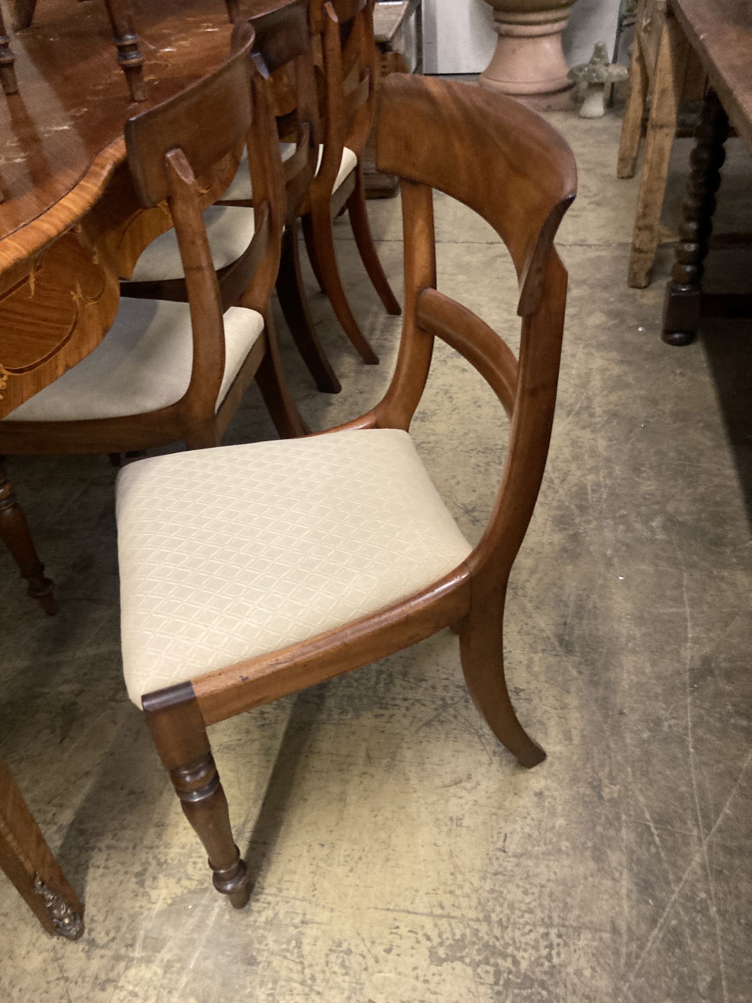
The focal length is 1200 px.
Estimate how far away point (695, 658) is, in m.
1.81
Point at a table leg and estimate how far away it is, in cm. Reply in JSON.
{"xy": [658, 152], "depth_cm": 253.2}
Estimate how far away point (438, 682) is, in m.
1.82
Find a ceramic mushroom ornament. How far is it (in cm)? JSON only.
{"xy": [597, 80], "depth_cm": 372.5}
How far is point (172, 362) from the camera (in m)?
1.71
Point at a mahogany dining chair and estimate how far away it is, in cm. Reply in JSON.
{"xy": [351, 489], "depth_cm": 150.2}
